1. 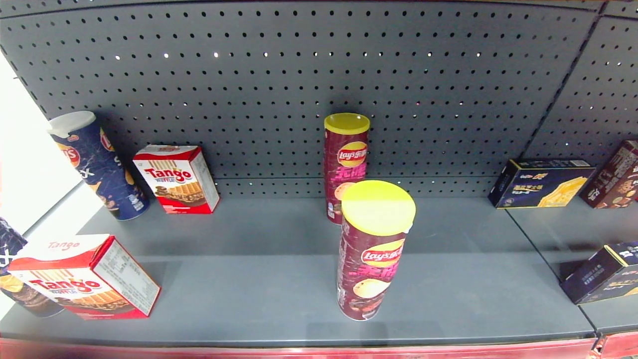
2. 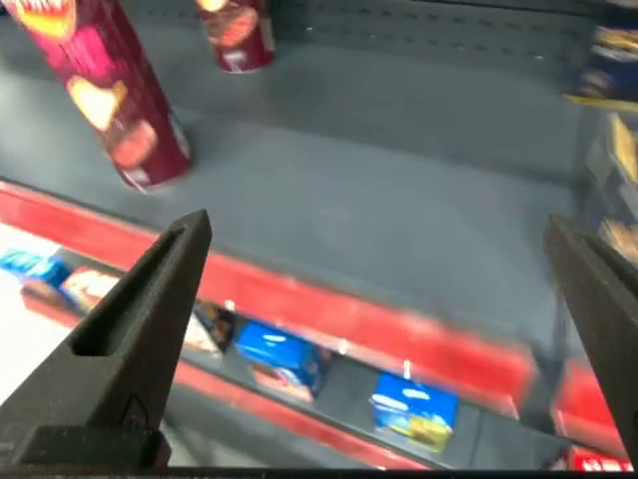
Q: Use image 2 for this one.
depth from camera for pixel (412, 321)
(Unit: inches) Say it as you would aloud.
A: eleven inches
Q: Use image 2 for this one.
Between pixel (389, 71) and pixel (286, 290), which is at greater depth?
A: pixel (389, 71)
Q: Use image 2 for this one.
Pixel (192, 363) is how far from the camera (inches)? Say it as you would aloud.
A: twenty-eight inches
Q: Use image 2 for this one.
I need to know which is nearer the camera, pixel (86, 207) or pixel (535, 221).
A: pixel (535, 221)
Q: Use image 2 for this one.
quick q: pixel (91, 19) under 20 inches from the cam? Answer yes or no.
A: yes
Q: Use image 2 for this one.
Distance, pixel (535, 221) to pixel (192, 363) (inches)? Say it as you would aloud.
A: twenty-three inches
